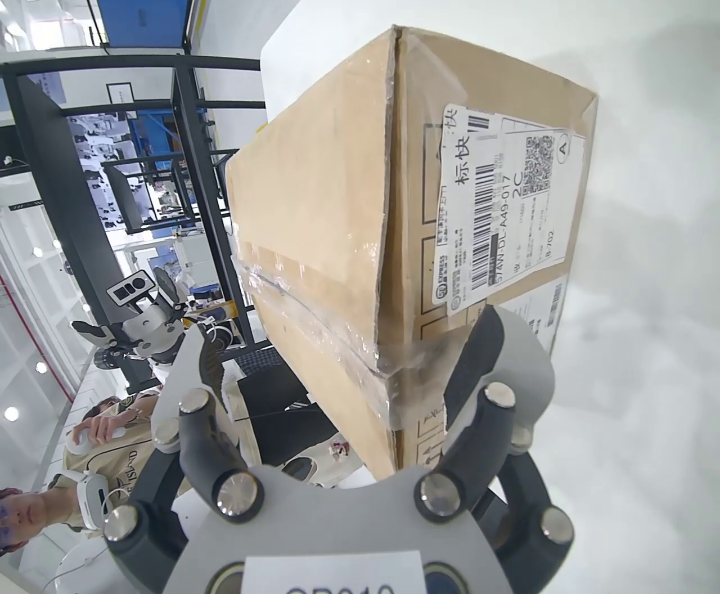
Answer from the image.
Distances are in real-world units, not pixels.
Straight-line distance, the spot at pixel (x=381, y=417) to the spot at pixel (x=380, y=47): 16cm.
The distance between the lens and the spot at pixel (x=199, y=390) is 8cm.
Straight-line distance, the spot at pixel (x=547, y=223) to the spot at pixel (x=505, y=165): 6cm.
